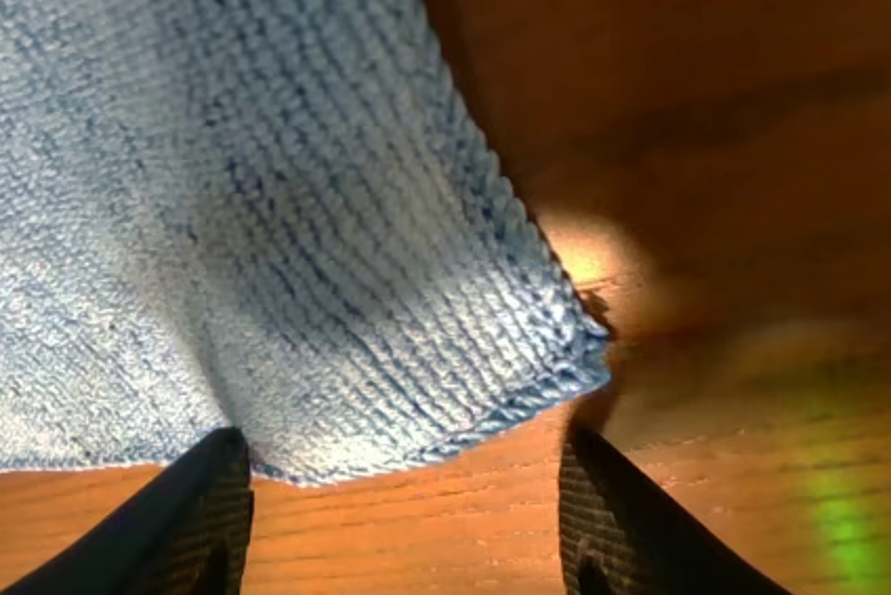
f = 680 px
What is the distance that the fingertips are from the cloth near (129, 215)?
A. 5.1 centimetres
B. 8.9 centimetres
A.
